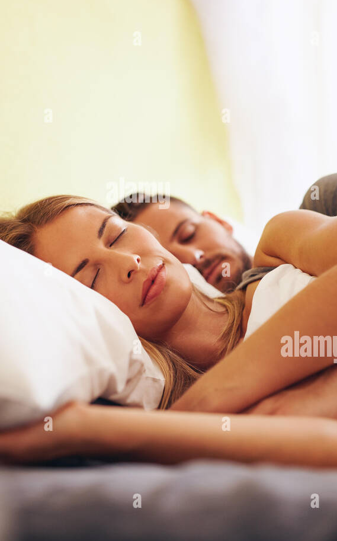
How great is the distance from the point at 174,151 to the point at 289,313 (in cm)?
156

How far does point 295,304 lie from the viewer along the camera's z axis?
683 millimetres

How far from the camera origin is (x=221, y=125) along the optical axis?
2469mm

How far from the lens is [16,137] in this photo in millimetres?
1349

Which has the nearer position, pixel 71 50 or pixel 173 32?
pixel 71 50

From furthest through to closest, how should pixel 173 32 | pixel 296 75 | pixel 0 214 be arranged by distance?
pixel 296 75 > pixel 173 32 > pixel 0 214

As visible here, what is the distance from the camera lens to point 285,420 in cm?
59

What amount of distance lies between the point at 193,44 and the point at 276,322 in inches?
77.0

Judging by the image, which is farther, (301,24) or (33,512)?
(301,24)

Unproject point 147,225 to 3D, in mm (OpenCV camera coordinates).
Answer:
(-51, -110, 1343)

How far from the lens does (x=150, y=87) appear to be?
2.01 metres

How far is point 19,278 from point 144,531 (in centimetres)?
29

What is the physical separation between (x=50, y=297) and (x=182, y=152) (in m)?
1.65

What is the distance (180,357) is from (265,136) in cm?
166

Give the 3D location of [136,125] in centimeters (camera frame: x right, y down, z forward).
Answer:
(-11, -51, 192)

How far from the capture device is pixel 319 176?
275 cm

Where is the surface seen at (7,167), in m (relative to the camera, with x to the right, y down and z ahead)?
(-0.39, -0.25, 1.32)

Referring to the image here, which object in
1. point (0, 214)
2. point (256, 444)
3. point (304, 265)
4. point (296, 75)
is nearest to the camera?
point (256, 444)

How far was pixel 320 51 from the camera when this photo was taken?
289 cm

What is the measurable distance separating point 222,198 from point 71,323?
184 cm

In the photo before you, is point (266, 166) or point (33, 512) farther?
point (266, 166)

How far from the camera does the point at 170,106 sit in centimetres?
213

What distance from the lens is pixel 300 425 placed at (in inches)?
22.7
